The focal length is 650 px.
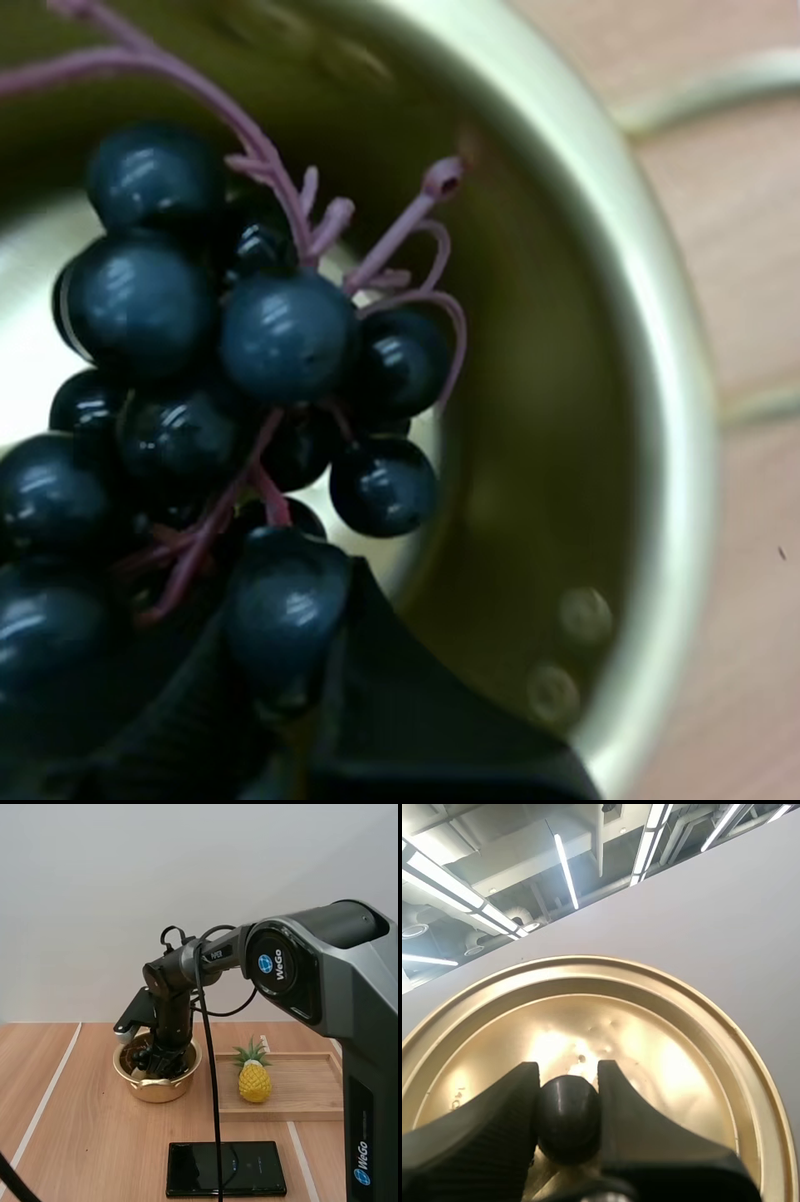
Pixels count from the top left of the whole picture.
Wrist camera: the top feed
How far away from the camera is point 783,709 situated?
8.29 inches

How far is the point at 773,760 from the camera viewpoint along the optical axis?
0.212 m

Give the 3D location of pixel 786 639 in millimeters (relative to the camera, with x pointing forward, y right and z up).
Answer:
(208, 122, -76)

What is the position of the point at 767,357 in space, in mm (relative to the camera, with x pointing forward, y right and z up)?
(195, 108, 13)

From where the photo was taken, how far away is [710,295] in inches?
7.37

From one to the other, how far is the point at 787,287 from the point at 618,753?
0.492ft

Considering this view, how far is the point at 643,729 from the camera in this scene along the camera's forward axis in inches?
4.17

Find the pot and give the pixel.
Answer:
(652, 435)

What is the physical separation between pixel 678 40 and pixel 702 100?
1.7 centimetres

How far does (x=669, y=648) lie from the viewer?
0.106 metres

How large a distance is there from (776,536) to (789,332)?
0.063m

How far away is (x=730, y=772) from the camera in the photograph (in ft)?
0.678

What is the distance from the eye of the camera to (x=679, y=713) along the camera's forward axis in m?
0.198

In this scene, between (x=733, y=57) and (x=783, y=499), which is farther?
(x=783, y=499)

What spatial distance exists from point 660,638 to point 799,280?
13.9 cm

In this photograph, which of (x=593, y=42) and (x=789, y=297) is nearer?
(x=593, y=42)

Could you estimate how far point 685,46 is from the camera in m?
0.177
